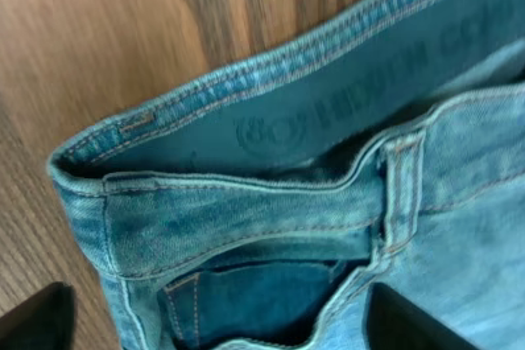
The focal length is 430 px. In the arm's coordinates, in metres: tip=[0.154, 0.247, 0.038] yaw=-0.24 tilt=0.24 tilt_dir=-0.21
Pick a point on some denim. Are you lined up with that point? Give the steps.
Denim: pixel (404, 153)
Going straight down, the gripper lands at: (187, 203)
Error right in the picture ≈ 0.071 m
Error up in the picture ≈ 0.011 m
Picture right, in the arm's axes = (cos(yaw), sin(yaw)) = (cos(-0.24), sin(-0.24)) = (0.971, -0.238)
Picture up, in the arm's axes = (-sin(yaw), cos(yaw)) = (0.238, 0.971)
Move = error right × picture right + error up × picture up = 0.071 × (0.971, -0.238) + 0.011 × (0.238, 0.971) = (0.072, -0.006) m
Target = tip + move = (0.154, 0.247) + (0.072, -0.006) = (0.226, 0.241) m
Length of the move = √(0.072² + (-0.006)²) = 0.072 m
Lined up (within 0.02 m)? 0.072 ≥ 0.02, so no
